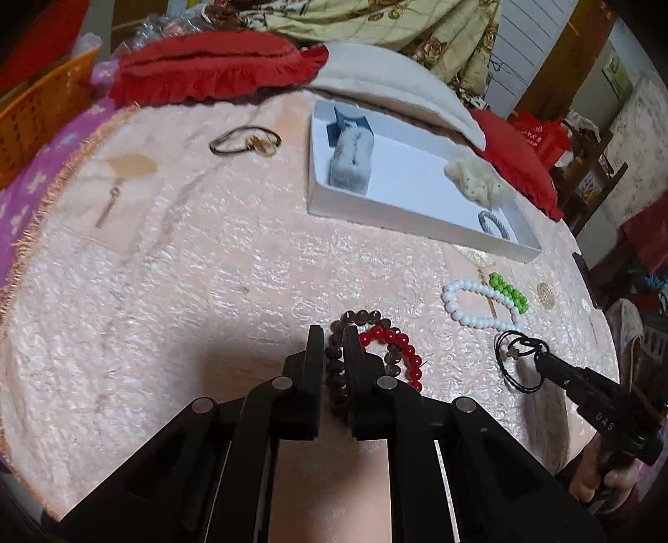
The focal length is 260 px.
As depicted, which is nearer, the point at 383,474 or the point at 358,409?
the point at 358,409

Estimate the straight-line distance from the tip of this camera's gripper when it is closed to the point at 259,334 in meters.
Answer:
0.048

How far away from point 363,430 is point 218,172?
232mm

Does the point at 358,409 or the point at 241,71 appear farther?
the point at 241,71

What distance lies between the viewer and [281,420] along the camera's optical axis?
63 mm

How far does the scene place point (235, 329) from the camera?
148 millimetres

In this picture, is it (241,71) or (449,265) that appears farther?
(241,71)

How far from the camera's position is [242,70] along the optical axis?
0.259m

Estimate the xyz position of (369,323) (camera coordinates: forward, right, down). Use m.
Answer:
(0.174, 0.027, 0.035)

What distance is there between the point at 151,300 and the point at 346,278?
0.458 ft

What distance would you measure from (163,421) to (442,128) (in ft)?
2.099

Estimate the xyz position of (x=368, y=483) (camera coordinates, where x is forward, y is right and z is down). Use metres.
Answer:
(0.117, 0.023, 0.128)

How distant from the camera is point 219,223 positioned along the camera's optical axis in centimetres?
18.3

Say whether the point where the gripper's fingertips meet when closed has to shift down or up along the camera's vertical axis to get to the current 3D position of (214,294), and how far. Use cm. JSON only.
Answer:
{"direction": "up", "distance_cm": 2.1}

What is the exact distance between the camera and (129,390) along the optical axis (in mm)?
104

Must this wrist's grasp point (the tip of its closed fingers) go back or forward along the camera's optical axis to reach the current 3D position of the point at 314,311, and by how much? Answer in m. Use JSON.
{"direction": "forward", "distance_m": 0.040}

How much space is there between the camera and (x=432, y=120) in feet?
1.395

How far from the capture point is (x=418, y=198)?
0.918ft

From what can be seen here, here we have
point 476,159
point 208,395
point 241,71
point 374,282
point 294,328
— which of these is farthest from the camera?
point 476,159

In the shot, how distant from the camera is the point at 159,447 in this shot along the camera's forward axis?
1.74 inches

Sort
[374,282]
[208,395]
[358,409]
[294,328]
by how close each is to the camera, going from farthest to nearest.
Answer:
[374,282] > [294,328] > [208,395] > [358,409]

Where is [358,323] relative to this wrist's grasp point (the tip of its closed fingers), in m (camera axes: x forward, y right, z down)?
(0.041, 0.019, -0.001)

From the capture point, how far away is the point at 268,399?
6.8 cm

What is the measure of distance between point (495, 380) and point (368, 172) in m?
0.219

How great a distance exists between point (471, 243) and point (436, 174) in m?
0.135

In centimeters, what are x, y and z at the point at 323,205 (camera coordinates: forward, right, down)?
(20.8, -0.5, -5.6)

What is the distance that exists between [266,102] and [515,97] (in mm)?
1427
